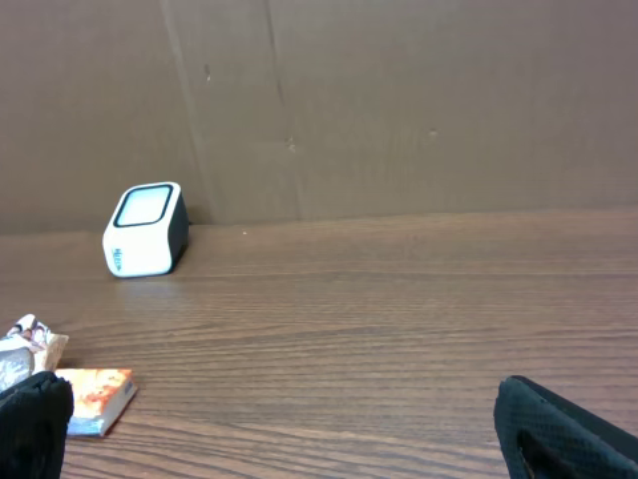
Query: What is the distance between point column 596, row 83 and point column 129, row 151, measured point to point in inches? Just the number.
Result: 25.2
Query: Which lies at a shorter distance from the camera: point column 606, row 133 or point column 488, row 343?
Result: point column 488, row 343
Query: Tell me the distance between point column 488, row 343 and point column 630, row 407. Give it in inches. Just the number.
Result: 3.9
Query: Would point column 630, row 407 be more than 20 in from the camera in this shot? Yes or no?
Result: no
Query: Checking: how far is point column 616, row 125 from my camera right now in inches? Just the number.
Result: 20.9
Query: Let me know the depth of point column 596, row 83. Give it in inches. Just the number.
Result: 20.2
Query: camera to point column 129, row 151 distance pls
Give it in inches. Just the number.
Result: 26.2
